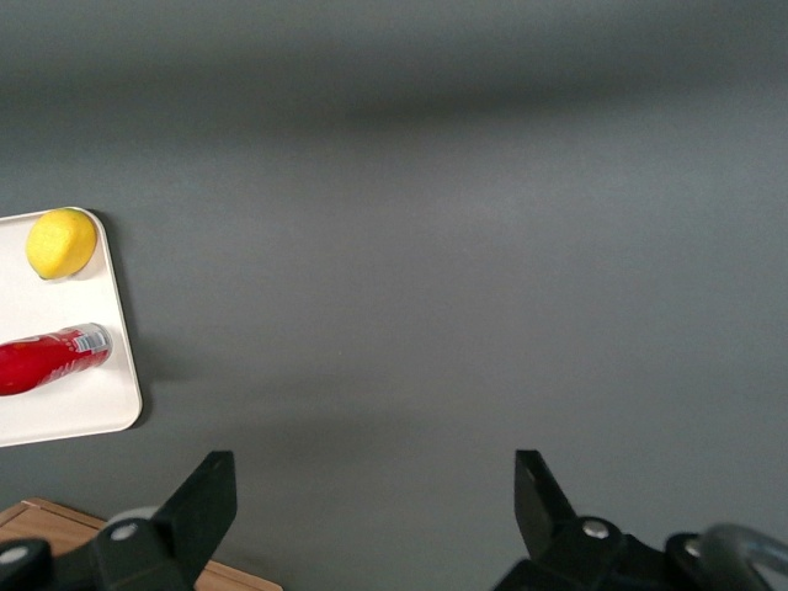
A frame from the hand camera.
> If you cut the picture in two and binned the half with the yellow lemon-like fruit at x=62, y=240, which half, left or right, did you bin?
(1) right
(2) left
(2) left
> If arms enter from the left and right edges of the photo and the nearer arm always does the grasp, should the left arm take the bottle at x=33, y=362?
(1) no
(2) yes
(2) yes
